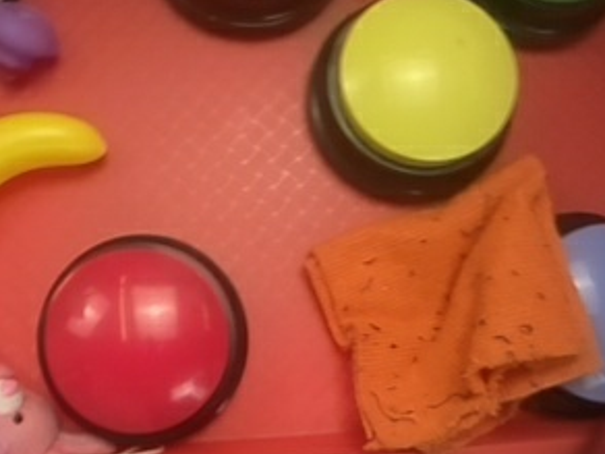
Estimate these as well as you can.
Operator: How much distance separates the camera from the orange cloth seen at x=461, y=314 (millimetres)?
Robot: 270
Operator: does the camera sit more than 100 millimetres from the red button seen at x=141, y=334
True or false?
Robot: True
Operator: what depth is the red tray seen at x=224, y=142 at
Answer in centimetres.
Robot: 30.1
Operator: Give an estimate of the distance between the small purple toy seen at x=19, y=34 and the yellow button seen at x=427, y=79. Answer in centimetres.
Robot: 16.1
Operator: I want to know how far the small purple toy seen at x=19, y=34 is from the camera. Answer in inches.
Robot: 10.7
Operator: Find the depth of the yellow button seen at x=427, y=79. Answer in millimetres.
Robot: 280
